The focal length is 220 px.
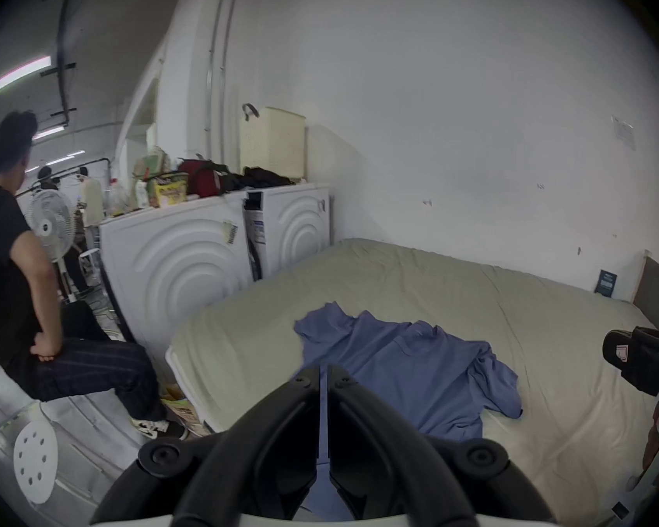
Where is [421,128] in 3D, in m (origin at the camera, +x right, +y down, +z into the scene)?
(0.518, -0.761, 1.030)

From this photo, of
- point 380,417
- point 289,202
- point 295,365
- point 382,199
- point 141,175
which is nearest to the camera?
point 380,417

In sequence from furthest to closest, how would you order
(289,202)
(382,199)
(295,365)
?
(382,199) → (289,202) → (295,365)

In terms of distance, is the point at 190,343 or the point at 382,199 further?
the point at 382,199

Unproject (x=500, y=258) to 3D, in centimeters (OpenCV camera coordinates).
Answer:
(97.0, -3.6, 101.2)

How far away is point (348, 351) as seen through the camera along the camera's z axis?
0.463 metres

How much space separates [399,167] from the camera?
3.874ft

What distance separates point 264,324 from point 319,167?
122.5cm

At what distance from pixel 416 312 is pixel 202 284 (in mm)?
739

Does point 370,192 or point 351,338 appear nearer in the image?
point 351,338

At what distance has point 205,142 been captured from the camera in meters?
1.393

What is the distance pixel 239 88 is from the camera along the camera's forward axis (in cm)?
144.3

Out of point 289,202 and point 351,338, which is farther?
point 289,202

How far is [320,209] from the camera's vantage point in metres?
1.327

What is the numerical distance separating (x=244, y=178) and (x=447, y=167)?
1.093 m

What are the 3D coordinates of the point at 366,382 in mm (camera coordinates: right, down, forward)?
(73, 232, 390)

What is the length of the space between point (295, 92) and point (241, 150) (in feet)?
2.201

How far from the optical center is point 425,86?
91.3 cm

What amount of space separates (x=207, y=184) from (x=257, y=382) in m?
0.692

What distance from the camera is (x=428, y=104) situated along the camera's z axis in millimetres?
954

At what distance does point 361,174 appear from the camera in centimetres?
132.0

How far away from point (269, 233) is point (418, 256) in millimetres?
722

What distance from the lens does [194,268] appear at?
0.693 meters
